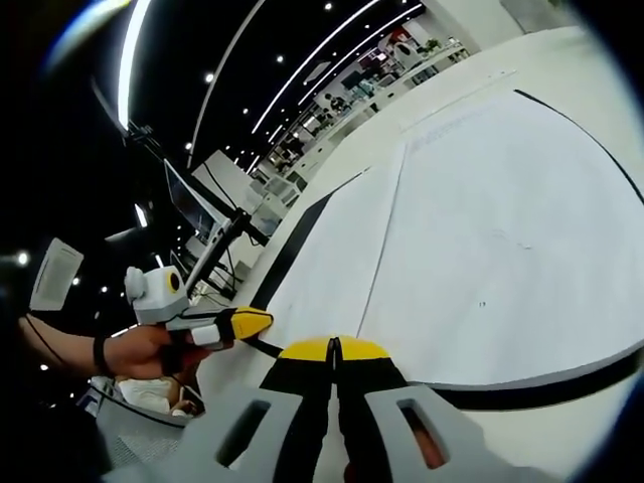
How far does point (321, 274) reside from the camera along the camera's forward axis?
216 mm

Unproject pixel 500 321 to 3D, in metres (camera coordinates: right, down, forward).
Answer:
(0.068, 0.030, 0.060)

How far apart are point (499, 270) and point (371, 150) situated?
419 mm

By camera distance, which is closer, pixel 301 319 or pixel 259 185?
pixel 301 319

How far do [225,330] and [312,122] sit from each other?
5.865m

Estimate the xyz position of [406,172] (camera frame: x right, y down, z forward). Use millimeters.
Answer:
(84, -81, 213)

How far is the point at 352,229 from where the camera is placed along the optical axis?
0.227m

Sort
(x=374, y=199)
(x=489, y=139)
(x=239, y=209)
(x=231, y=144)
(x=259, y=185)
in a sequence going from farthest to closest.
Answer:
(x=231, y=144) → (x=259, y=185) → (x=239, y=209) → (x=374, y=199) → (x=489, y=139)

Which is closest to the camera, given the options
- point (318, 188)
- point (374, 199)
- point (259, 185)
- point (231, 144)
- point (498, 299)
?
point (498, 299)

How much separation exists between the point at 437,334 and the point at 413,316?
19 mm

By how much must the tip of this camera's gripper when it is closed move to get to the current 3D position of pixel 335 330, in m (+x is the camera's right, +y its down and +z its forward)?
(0.000, -0.004, 0.014)

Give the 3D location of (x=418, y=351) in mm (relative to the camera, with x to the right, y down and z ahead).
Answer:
(40, 48, 83)

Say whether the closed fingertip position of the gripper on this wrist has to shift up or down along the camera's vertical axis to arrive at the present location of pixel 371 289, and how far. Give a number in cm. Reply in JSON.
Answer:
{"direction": "up", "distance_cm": 3.3}

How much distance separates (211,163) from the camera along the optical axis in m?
4.139

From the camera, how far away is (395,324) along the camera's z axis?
0.104m

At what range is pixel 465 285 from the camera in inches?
3.36

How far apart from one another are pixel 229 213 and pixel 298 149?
451.2cm

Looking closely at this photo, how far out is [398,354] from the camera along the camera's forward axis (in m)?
0.089

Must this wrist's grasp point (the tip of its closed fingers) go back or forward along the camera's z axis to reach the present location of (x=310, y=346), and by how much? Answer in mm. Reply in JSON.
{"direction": "back", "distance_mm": 29}

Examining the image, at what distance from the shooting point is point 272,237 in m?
0.611

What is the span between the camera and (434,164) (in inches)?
6.98

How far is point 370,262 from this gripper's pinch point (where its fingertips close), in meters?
0.067

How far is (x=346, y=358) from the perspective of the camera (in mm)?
83

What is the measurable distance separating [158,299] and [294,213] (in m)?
0.439

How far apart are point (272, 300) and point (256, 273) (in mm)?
226

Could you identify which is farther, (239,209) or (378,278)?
(239,209)

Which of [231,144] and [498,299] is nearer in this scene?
[498,299]
